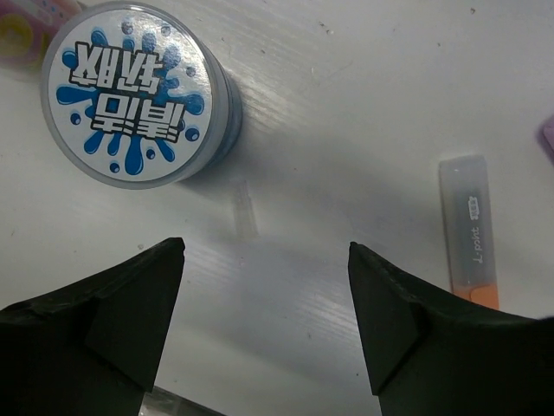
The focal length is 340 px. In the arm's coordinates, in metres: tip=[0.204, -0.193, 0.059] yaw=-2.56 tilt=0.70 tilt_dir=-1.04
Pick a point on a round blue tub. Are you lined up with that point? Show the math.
Round blue tub: pixel (130, 91)
Spot straight below the gripper: (263, 224)
Error right in the picture ≈ -0.046 m
Error up in the picture ≈ 0.063 m
Picture right, in the arm's axes = (cos(yaw), sin(yaw)) = (cos(-2.56), sin(-2.56)) = (-0.836, -0.549)
Picture up, in the arm's axes = (-sin(yaw), cos(yaw)) = (0.549, -0.836)
Move = error right · picture right + error up · picture up = -0.046 · (-0.836, -0.549) + 0.063 · (0.549, -0.836) = (0.073, -0.027) m
Target = tip + move = (0.204, -0.193) + (0.073, -0.027) = (0.277, -0.220) m
Length of the move = √(0.073² + (-0.027)²) = 0.078 m
Lined up (within 0.02 m)? 0.078 ≥ 0.02, so no
